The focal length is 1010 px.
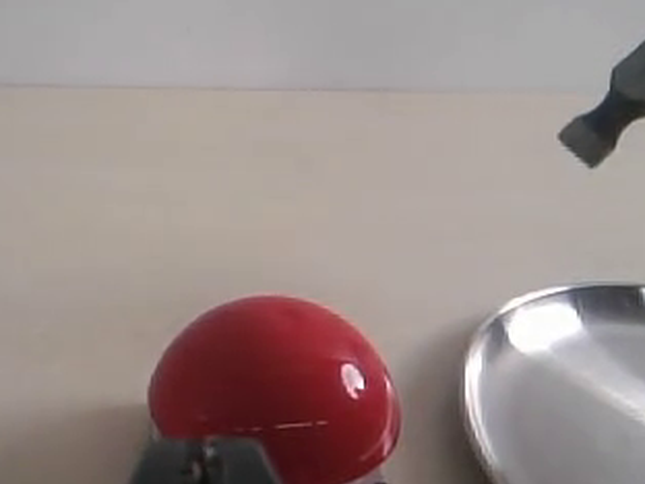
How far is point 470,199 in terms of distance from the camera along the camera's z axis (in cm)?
64.5

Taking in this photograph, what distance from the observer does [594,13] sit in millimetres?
814

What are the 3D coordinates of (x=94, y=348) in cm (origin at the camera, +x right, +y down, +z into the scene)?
(-10.1, 4.7, 44.3)

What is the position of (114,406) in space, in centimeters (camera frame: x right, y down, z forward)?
(-8.5, 6.8, 41.2)

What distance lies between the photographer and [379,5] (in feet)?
2.436

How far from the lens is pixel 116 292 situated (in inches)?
19.08

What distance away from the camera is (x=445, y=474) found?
418mm

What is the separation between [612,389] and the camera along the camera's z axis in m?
0.488

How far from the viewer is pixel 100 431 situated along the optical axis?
15.68 inches

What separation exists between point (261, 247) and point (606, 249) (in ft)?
0.685

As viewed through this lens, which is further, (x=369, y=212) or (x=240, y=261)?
(x=369, y=212)

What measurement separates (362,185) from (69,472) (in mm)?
311

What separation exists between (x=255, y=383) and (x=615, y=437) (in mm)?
194

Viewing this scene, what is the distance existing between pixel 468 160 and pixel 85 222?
27.9 centimetres

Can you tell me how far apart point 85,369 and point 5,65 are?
314 millimetres

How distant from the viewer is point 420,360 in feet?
1.591

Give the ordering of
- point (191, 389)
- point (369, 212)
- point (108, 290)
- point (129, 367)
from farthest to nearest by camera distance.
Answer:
1. point (369, 212)
2. point (108, 290)
3. point (129, 367)
4. point (191, 389)

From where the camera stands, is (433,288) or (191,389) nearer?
(191,389)

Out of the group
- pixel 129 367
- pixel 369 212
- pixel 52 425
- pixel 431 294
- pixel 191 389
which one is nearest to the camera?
pixel 191 389

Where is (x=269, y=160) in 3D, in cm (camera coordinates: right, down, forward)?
(-3.3, -5.2, 64.3)

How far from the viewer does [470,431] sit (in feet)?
1.379

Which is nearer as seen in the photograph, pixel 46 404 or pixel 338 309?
pixel 46 404

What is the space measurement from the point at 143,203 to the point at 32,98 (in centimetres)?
15.0
